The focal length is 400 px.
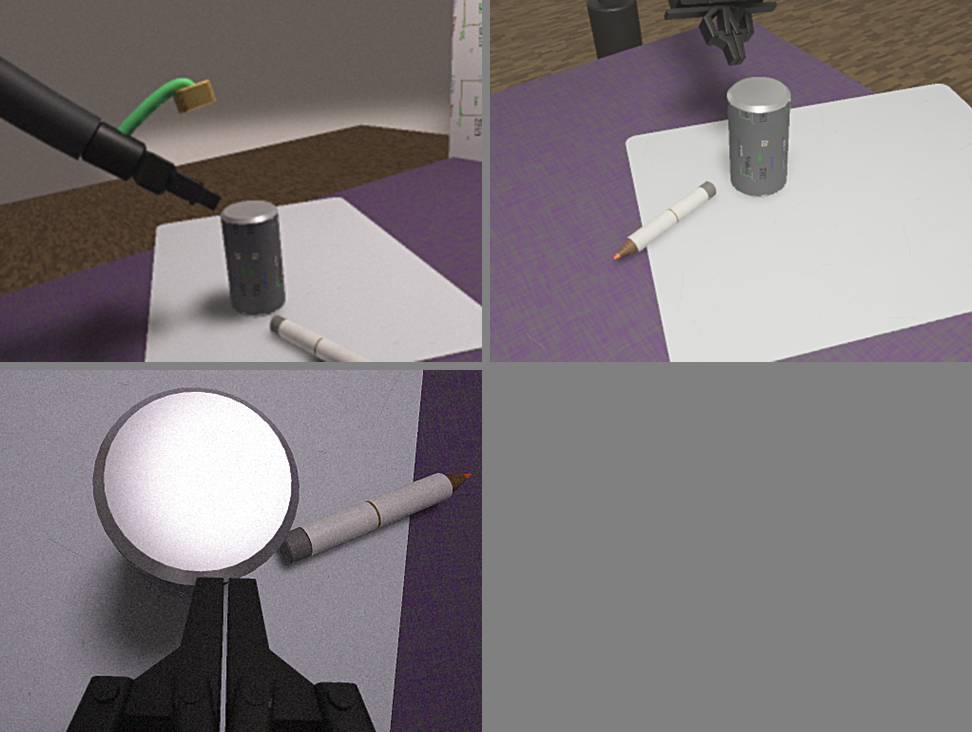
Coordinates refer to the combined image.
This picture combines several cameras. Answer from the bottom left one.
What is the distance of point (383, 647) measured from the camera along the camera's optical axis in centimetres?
25.2

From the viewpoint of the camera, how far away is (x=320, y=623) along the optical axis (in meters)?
0.247

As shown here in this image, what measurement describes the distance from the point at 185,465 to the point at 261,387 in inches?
6.66

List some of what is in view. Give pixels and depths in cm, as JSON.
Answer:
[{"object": "can", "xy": [195, 488], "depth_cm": 12.0}, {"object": "marker", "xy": [369, 516], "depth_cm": 24.3}]

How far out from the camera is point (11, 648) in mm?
215

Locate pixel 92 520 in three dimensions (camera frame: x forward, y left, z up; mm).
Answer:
(232, 89, 18)

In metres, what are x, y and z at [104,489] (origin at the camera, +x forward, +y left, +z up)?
(0.115, 0.041, 0.018)

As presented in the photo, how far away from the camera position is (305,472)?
260 mm

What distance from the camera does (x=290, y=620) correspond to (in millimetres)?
244

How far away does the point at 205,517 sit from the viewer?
0.392 ft

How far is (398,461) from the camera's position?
0.274 meters

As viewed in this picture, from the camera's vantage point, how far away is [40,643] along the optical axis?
0.218m
